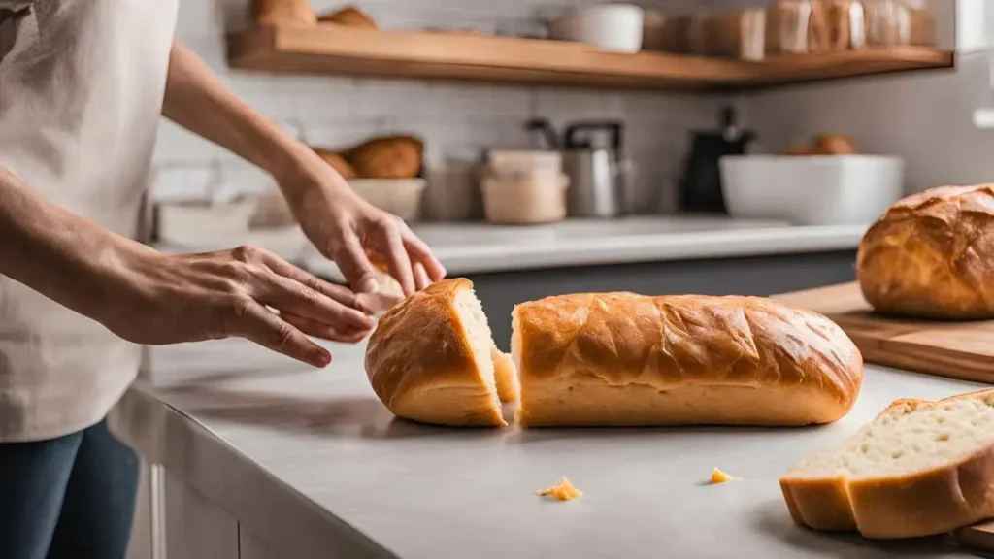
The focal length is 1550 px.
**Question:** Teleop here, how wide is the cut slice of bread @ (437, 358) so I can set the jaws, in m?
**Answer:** The real-world width of the cut slice of bread @ (437, 358) is close to 0.085 meters.

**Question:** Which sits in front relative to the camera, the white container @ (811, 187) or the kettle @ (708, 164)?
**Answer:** Of the kettle @ (708, 164) and the white container @ (811, 187), the one nearer the lens is the white container.

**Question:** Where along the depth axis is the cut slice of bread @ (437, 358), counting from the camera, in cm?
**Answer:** The cut slice of bread @ (437, 358) has a depth from the camera of 92.1 centimeters.

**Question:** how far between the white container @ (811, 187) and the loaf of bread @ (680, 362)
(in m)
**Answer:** The 3D distance between the white container @ (811, 187) and the loaf of bread @ (680, 362) comes to 1.527 meters.

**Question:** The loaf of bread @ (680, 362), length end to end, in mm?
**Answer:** Tip to tip, the loaf of bread @ (680, 362) measures about 205 millimeters.

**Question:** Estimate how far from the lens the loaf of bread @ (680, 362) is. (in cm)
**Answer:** Relative to the camera, the loaf of bread @ (680, 362) sits at a depth of 90.7 centimeters.

